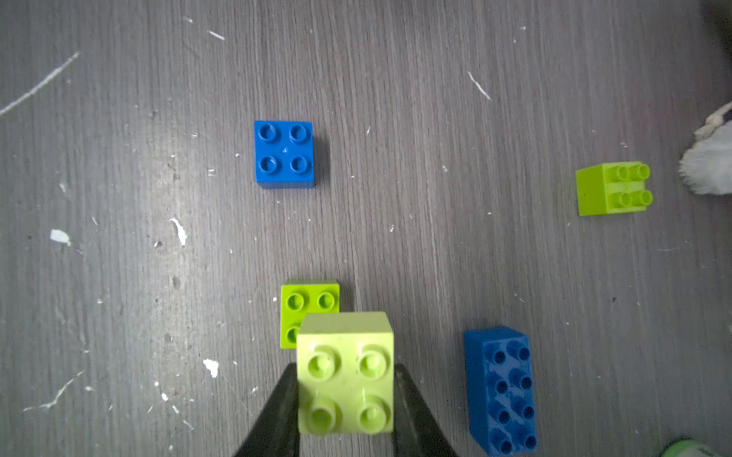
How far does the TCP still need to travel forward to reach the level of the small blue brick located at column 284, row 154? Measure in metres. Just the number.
0.080
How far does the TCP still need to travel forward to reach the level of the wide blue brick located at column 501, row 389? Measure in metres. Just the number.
0.034
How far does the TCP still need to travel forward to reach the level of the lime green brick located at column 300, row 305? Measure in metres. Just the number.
0.043
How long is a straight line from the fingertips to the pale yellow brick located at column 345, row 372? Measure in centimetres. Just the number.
1.6
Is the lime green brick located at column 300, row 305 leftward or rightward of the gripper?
left
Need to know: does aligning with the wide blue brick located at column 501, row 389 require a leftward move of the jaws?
No.
